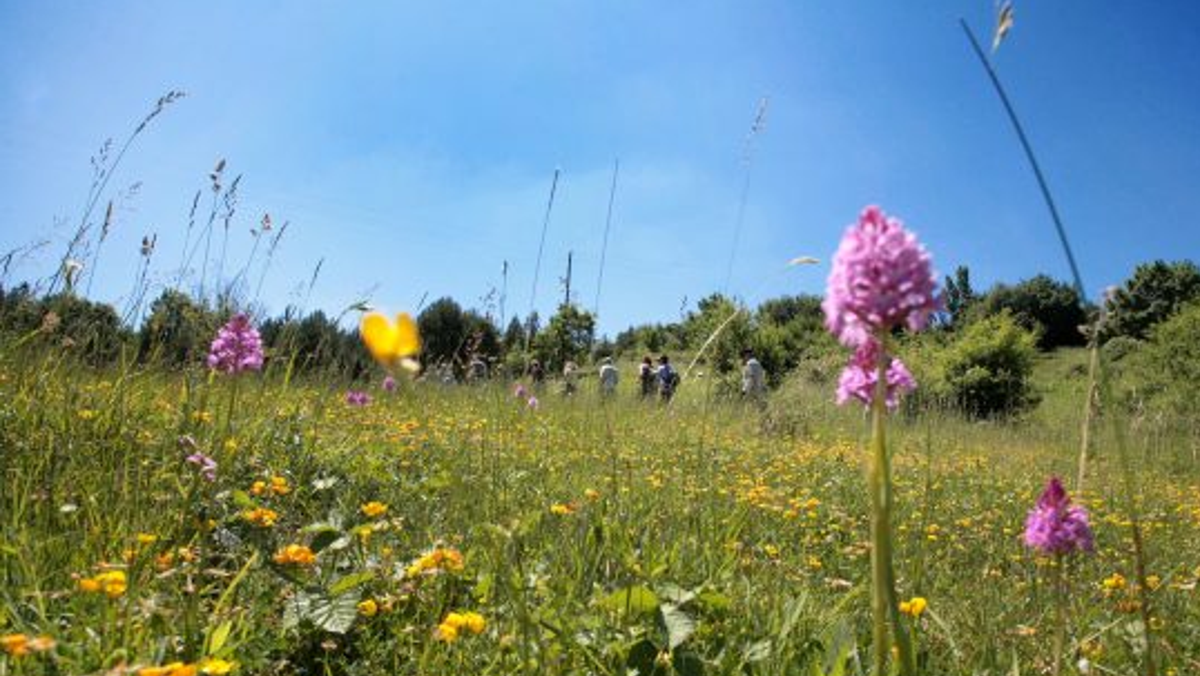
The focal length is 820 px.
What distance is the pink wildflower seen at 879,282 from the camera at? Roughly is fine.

Approx. 12 inches.

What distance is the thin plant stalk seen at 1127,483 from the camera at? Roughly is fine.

Approx. 12 inches.

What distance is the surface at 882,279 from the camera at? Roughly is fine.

Approx. 12 inches.

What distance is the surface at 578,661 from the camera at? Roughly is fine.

Approx. 15 inches.

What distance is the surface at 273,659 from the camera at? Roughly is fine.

Approx. 15 inches.

